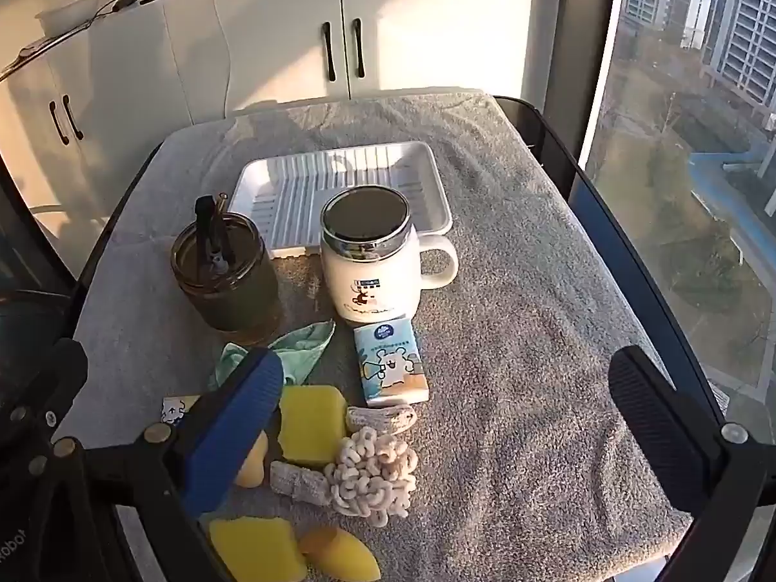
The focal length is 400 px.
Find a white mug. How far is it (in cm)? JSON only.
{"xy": [373, 246], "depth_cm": 29.9}
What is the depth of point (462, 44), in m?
0.773
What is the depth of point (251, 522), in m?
0.211
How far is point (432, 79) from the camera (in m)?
0.819
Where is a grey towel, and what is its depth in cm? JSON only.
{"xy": [538, 497], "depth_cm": 25.7}
